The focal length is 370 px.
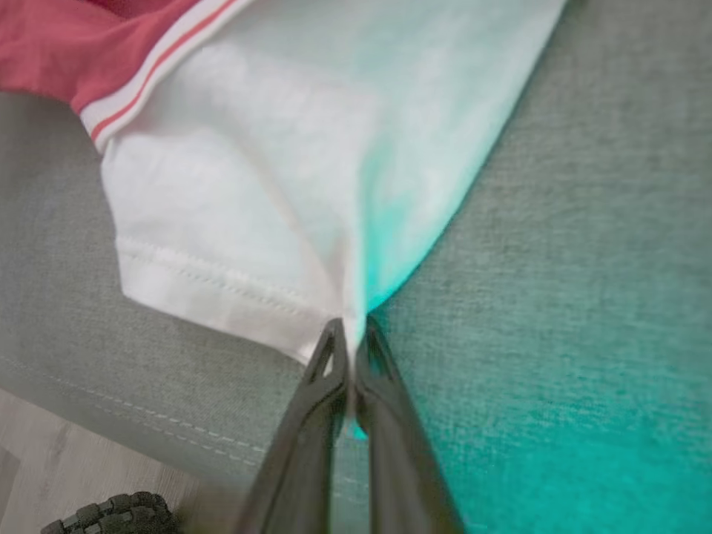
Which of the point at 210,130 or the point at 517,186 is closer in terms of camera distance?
the point at 517,186

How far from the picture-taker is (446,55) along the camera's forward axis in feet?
0.304

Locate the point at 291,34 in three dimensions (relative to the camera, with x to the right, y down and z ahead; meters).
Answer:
(-0.017, -0.064, 0.099)

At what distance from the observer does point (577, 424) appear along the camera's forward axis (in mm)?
80

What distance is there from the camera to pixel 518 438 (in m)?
0.085

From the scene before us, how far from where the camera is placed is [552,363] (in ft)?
0.267

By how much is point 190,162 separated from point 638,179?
0.383 ft

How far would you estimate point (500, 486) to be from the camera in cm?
8.7

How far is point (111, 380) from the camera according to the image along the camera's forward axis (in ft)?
0.480

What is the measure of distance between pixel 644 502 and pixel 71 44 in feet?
0.678

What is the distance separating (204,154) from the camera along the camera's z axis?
0.113m

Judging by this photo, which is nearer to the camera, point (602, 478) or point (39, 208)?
point (602, 478)

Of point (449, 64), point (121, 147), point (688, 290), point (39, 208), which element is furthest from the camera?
point (39, 208)

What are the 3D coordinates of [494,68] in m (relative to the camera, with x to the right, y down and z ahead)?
(0.034, -0.048, 0.089)

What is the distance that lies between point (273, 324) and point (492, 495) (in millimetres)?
70

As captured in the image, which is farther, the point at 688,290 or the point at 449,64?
the point at 449,64

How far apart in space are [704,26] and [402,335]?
95 millimetres

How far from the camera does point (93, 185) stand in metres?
0.154

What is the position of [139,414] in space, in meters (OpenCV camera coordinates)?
(-0.085, 0.058, 0.142)

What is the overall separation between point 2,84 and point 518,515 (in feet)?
0.756

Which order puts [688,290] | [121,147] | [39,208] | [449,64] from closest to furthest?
[688,290]
[449,64]
[121,147]
[39,208]

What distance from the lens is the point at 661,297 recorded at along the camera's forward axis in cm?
7.4

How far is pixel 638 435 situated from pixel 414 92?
0.093m
